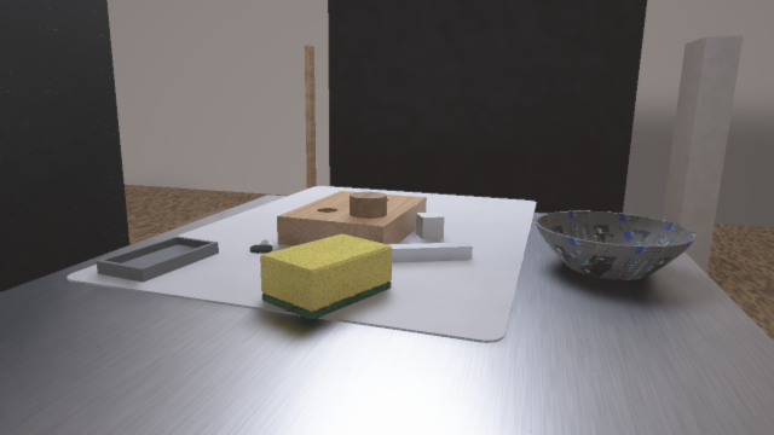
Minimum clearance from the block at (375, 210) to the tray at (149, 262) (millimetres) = 65
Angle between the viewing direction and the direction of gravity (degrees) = 77
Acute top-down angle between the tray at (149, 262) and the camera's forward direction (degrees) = 23
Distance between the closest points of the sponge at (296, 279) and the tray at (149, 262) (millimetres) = 116
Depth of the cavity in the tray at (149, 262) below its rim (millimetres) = 8
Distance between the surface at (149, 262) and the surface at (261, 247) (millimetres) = 111
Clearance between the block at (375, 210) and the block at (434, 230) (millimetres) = 7
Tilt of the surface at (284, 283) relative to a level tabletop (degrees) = 90
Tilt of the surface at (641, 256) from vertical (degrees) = 34
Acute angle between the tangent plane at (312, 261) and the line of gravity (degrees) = 90
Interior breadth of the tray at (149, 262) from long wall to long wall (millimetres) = 47
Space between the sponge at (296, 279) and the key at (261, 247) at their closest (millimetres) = 102
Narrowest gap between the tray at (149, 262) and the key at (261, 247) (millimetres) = 31
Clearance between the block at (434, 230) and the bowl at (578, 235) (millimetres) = 108
